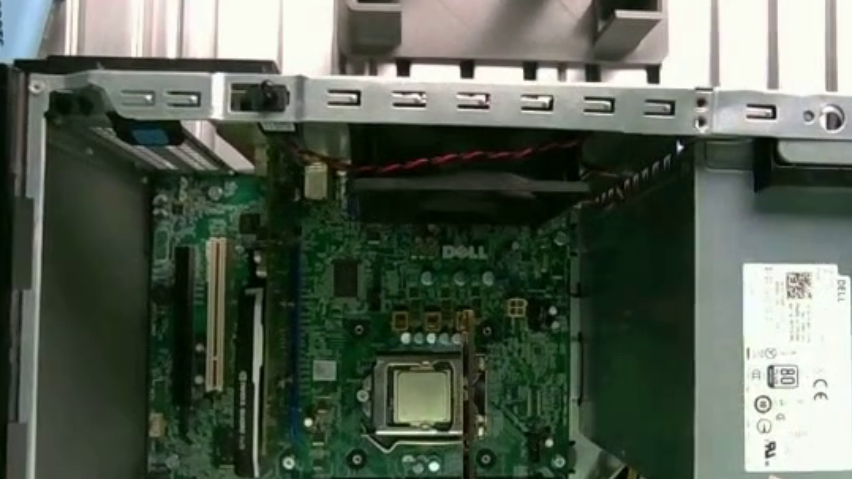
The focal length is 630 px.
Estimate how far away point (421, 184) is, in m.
0.227
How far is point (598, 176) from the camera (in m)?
0.298
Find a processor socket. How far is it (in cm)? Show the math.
Position in the image: (419, 388)
Edges: (417, 356), (417, 437)
Size in the image = 437 - 356 = 81 px
Actual size ≈ 4.6 cm
Depth = focal length × actual size / size in the image = 630 × 4.6 / 81 = 35.8 cm
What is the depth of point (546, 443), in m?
0.368
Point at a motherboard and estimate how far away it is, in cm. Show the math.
Position in the image: (313, 383)
Edges: (151, 382), (568, 398)
Size in the image = √((568 - 151)² + (398 - 382)²) = 417 px
Actual size ≈ 24.1 cm
Depth = focal length × actual size / size in the image = 630 × 24.1 / 417 = 36.4 cm
